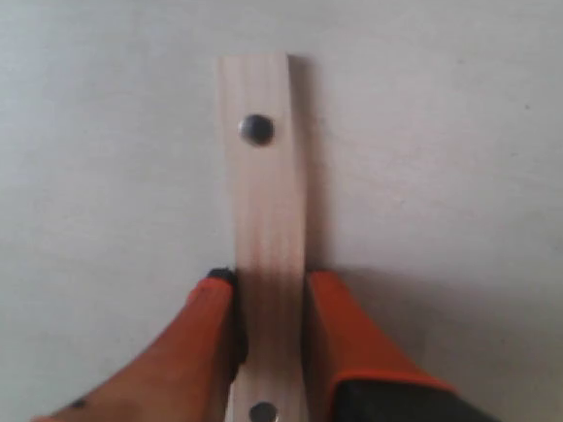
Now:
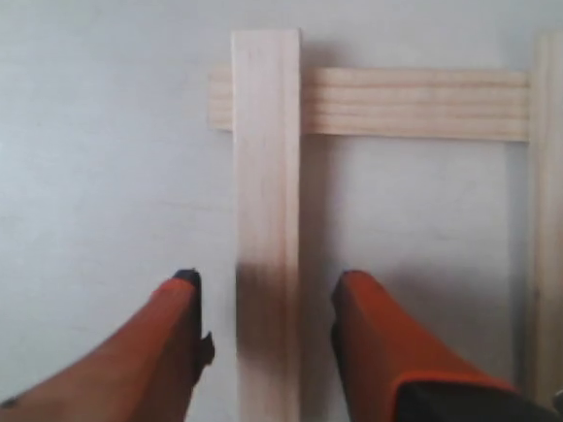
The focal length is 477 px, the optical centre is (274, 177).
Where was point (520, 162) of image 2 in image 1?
out of view
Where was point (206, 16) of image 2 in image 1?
out of view
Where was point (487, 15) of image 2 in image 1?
out of view
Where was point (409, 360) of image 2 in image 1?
on the gripper
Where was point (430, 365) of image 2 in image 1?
on the gripper
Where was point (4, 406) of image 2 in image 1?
on the gripper
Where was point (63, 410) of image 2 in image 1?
on the gripper
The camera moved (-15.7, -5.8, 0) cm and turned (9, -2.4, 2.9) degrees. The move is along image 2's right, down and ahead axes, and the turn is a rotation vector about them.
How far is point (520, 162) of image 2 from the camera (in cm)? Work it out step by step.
Same point in image 1: out of view, so can't triangulate
Estimated depth ≈ 12.3 cm
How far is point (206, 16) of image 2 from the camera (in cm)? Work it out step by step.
Same point in image 1: out of view, so can't triangulate
Estimated depth ≈ 13.4 cm
